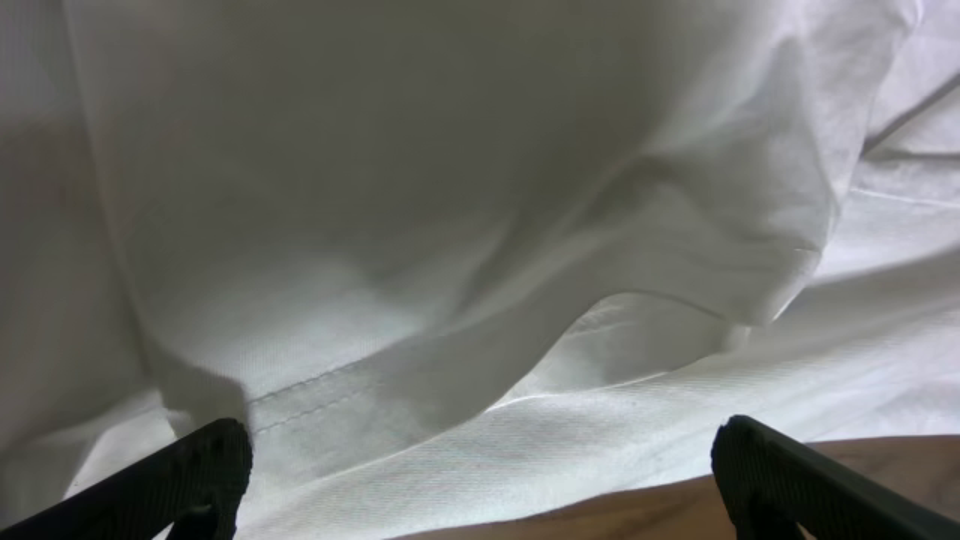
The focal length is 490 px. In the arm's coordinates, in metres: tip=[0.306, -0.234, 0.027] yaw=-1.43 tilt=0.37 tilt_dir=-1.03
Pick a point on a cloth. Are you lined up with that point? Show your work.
Cloth: at (338, 192)
Going straight down, the gripper lands at: (446, 381)
Error right in the picture ≈ -0.021 m
Error up in the picture ≈ 0.046 m
Picture right, in the arm's axes = (cos(yaw), sin(yaw)) = (cos(-1.43), sin(-1.43)) = (0.140, -0.990)
Picture up, in the arm's axes = (-sin(yaw), cos(yaw)) = (0.990, 0.140)
Move = error right * picture right + error up * picture up = -0.021 * (0.140, -0.990) + 0.046 * (0.990, 0.140) = (0.043, 0.027) m
Target = tip + move = (0.306, -0.234) + (0.043, 0.027) = (0.349, -0.207) m
Distance to move = sqrt(0.043^2 + 0.027^2) = 0.051 m
Lined up (within 0.02 m)? 0.051 >= 0.02, so no
